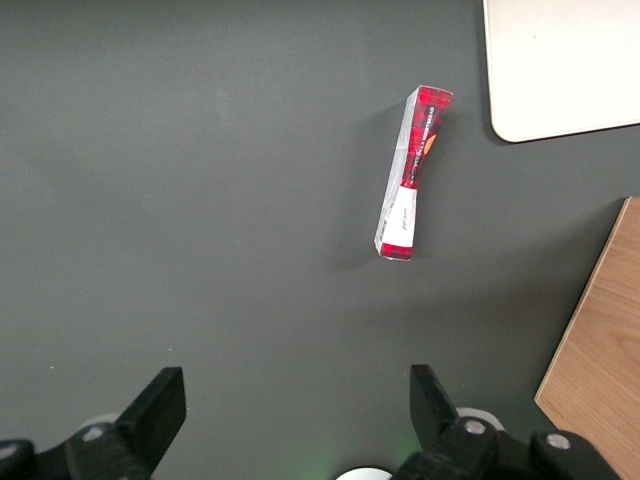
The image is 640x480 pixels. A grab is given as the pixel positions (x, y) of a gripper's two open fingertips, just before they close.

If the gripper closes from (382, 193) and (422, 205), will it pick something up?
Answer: Yes

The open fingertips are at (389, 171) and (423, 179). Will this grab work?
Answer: Yes

